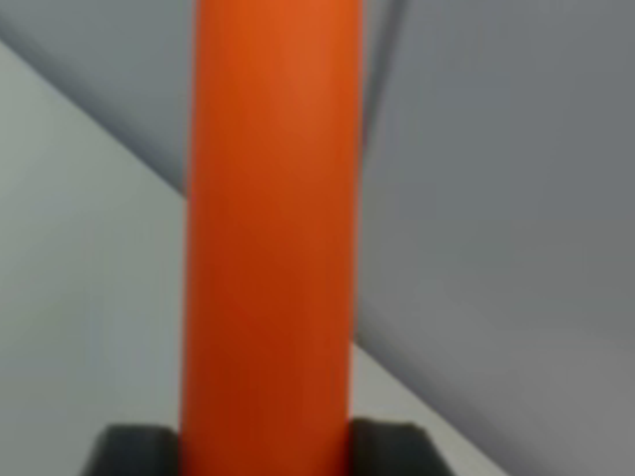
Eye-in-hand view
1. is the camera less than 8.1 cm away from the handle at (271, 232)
no
